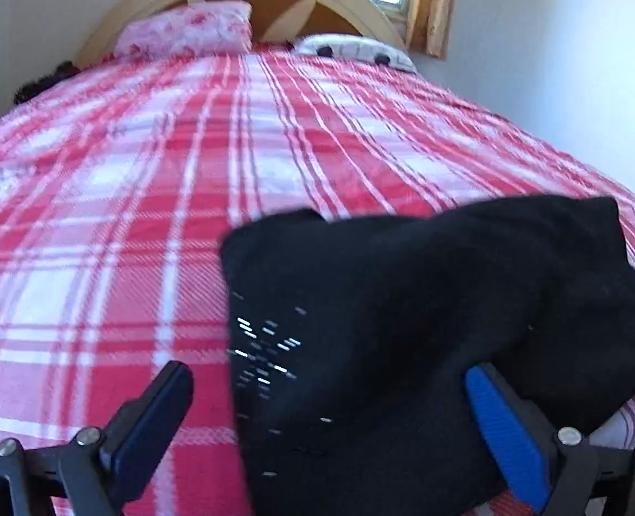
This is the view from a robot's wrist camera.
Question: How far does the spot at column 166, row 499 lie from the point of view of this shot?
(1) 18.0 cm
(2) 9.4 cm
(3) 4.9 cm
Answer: 2

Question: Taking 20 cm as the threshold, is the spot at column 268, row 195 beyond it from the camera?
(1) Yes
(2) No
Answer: 1

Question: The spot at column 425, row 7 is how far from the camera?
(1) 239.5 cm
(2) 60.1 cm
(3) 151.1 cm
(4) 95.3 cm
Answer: 3

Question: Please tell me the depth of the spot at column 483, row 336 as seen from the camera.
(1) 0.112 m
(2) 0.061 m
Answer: 1

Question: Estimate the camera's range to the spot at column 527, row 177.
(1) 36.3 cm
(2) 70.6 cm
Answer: 1

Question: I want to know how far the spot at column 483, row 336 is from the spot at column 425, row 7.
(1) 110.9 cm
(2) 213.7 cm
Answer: 2

